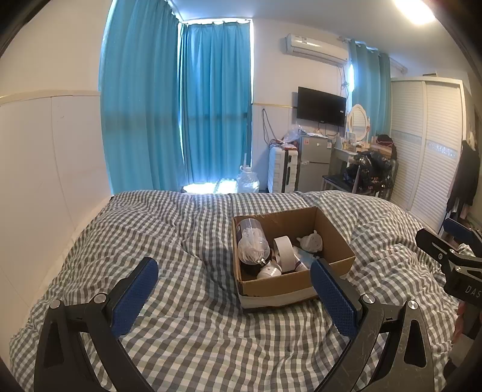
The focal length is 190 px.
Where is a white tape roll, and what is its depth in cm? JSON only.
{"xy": [285, 256], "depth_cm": 36.2}
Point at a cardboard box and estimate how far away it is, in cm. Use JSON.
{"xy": [292, 287], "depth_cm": 28.3}
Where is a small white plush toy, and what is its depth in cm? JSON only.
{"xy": [312, 242], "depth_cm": 40.8}
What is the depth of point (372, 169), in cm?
123.9
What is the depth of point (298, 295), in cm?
29.6
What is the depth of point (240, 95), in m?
2.114
